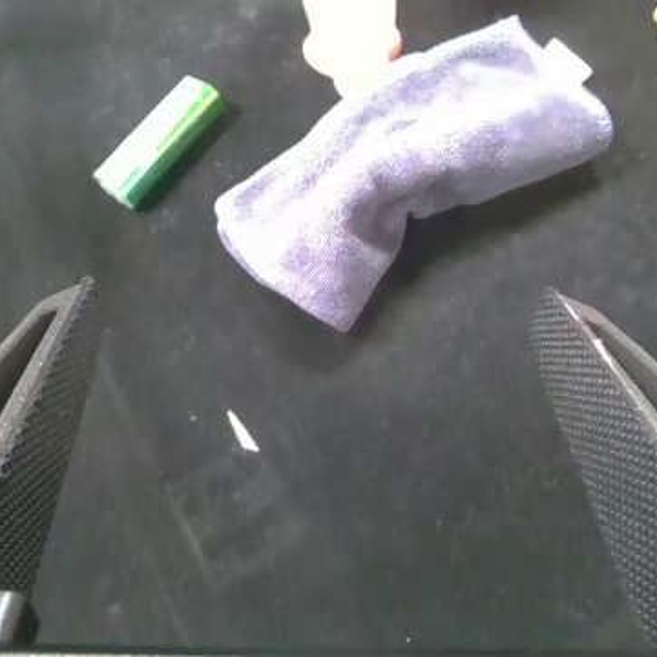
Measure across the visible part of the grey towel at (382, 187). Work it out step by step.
True size ≈ 16.4 cm
Endpoints: (256, 276), (556, 66)
Size in pixels = √((556 - 256)² + (276 - 66)²) = 366 px
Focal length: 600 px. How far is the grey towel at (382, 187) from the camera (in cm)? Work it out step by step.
Depth = focal length · true size / size in pixels = 600 · 16.4 / 366 = 26.9 cm
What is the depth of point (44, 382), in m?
0.098
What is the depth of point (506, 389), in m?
0.241
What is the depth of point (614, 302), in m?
0.242
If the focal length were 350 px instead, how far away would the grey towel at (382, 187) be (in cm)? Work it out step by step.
Depth = focal length · true size / size in pixels = 350 · 16.4 / 366 = 15.7 cm
